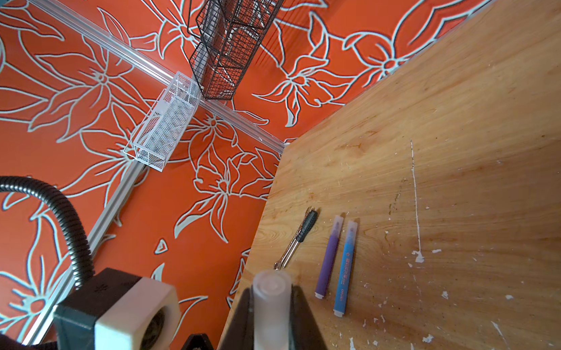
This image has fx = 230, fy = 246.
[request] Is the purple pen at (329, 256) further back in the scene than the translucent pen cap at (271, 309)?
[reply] yes
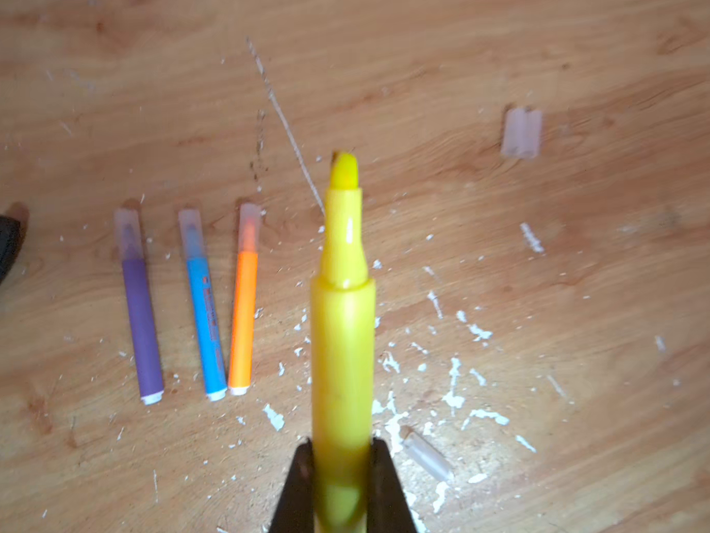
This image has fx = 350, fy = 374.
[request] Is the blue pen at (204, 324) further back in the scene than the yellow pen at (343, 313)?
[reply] yes
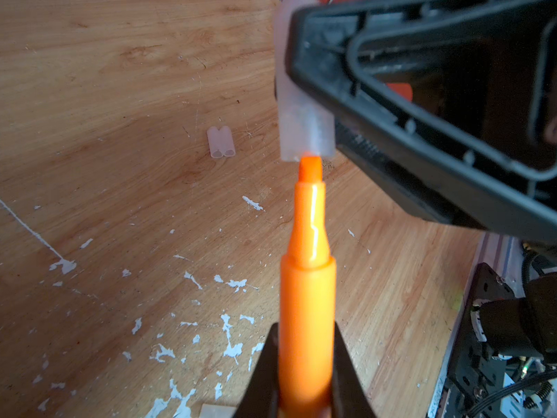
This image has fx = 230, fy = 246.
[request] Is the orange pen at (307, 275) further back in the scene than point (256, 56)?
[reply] no
